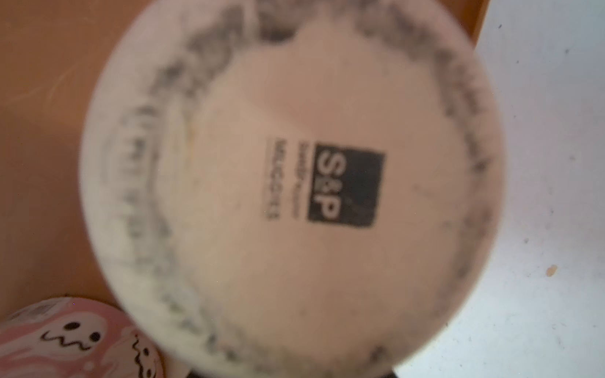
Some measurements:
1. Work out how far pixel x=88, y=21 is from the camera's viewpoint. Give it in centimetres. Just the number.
10.1
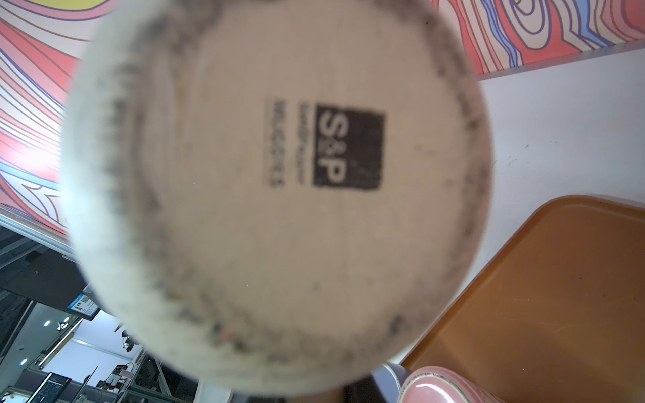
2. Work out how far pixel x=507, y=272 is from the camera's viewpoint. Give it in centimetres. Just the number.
29.6
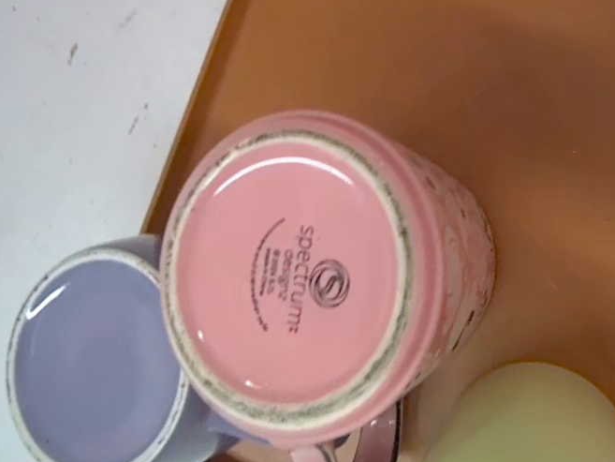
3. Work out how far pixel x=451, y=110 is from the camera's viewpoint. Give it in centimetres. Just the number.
27.7
